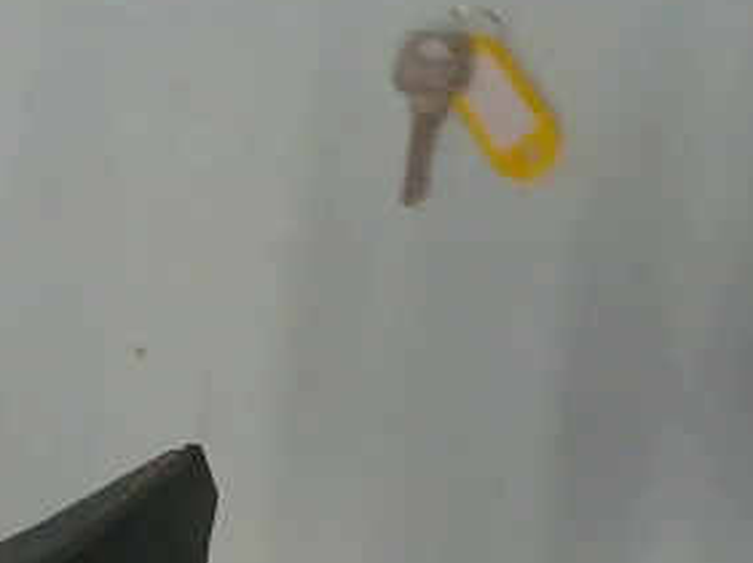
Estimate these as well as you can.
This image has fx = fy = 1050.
Verify: width of the yellow tag > 10 millimeters?
Yes.
The yellow tag — real length? Use millimeters.
Around 39 millimeters.
